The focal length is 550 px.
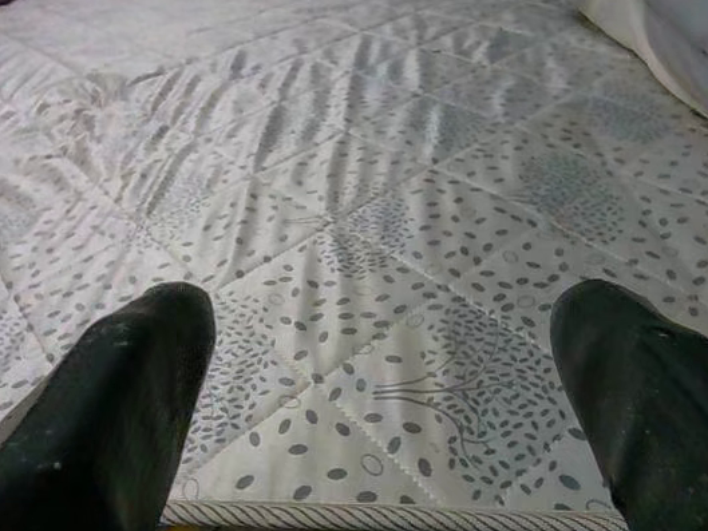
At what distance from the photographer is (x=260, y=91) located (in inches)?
22.64

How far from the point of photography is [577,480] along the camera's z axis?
23.0 cm

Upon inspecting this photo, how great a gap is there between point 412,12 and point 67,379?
739 millimetres

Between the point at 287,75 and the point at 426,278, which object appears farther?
the point at 287,75

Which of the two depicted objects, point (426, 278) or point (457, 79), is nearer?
point (426, 278)

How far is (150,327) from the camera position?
79mm

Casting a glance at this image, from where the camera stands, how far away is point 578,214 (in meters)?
0.368

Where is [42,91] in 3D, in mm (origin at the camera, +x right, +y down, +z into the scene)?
(-377, -210, 657)

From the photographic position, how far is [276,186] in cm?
43.0

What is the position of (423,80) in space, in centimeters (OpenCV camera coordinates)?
(7.0, -18.6, 55.2)

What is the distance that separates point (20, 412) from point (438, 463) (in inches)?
8.17

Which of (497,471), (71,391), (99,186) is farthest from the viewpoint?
(99,186)

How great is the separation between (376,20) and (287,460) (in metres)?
0.611

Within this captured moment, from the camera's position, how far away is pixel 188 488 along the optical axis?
0.246m

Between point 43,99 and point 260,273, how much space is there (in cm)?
46.2

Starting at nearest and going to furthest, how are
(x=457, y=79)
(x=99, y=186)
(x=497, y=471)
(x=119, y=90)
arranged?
(x=497, y=471), (x=99, y=186), (x=457, y=79), (x=119, y=90)

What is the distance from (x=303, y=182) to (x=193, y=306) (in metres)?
0.341

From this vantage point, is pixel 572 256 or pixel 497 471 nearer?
pixel 497 471

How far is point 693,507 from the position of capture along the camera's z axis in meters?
0.063

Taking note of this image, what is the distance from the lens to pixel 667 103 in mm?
471

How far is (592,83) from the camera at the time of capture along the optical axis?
1.682 ft

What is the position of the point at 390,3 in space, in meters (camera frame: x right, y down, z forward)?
(0.049, -0.358, 0.750)

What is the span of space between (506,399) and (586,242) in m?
0.136
